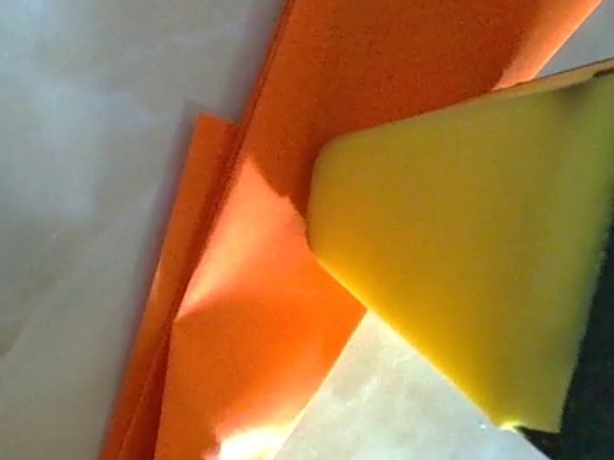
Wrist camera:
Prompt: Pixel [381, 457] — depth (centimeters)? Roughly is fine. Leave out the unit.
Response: 12

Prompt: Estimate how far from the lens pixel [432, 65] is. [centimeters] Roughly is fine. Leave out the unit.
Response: 10

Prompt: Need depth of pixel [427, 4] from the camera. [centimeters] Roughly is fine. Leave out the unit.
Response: 10

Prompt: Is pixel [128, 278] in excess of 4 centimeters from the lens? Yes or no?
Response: yes

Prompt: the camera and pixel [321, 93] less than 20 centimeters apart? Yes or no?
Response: yes

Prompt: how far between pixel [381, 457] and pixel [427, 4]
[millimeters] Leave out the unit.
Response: 72

